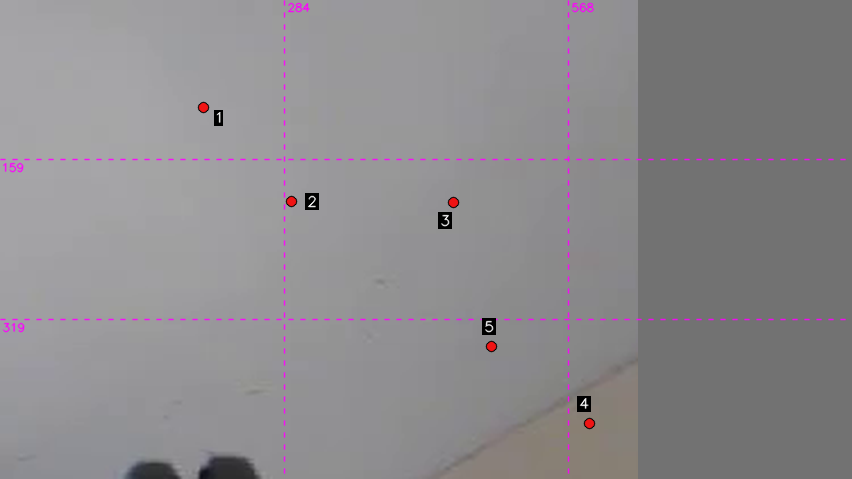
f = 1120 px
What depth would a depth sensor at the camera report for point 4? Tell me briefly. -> Roughly 25.9 in.
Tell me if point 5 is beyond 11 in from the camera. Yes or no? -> Yes
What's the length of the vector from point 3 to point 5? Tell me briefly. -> Approximately 3.6 in.
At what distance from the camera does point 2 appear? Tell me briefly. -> Roughly 25.6 in.
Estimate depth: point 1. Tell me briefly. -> Estimated at 24.8 in.
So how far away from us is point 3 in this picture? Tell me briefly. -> Approximately 25.9 in.
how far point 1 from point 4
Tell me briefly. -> Around 11.1 in, point to point.
